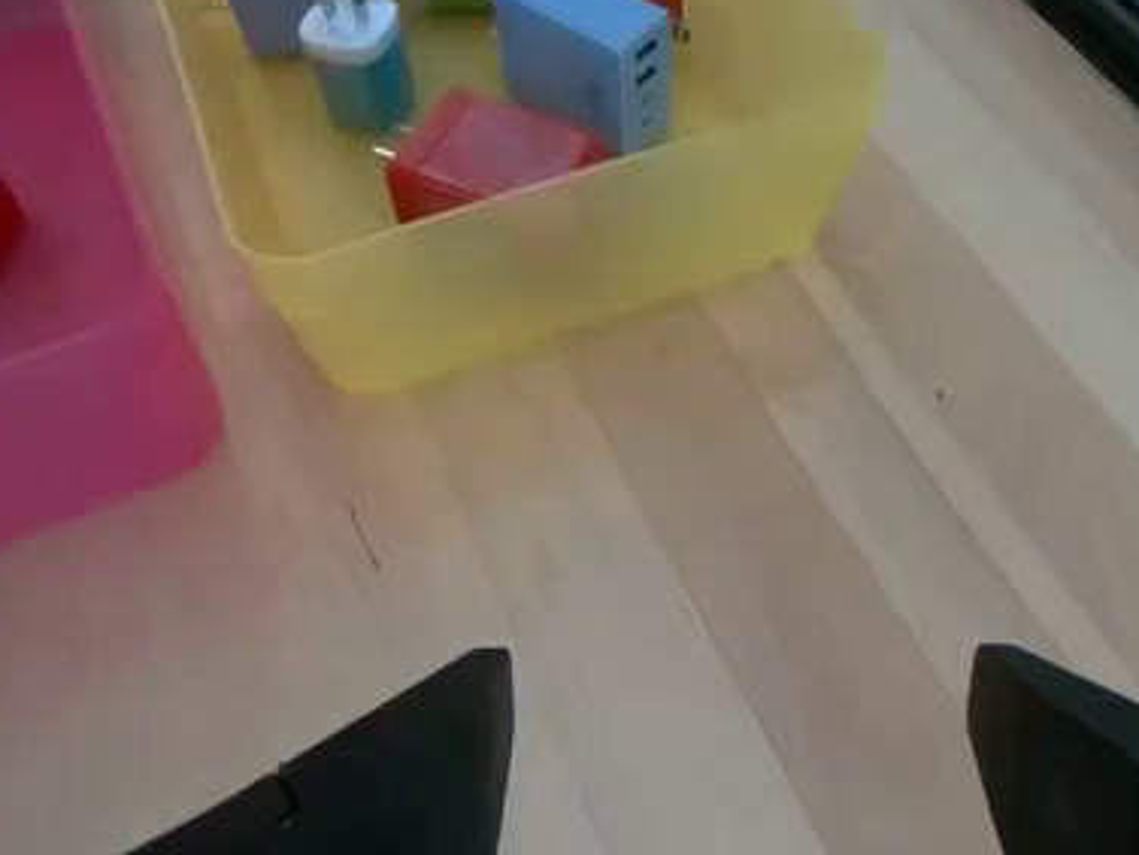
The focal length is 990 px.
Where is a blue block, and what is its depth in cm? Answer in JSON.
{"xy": [583, 37], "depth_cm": 31.6}
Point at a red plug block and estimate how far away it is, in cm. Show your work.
Location: (480, 150)
Opposite edges: (385, 170), (556, 118)
Size in pixels = √((556 - 385)² + (170 - 118)²) = 179 px
Real size ≈ 5.8 cm
Depth = focal length · real size / size in pixels = 990 · 5.8 / 179 = 32.1 cm
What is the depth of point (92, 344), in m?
0.23
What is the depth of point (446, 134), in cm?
31.3
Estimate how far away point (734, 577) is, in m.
0.27
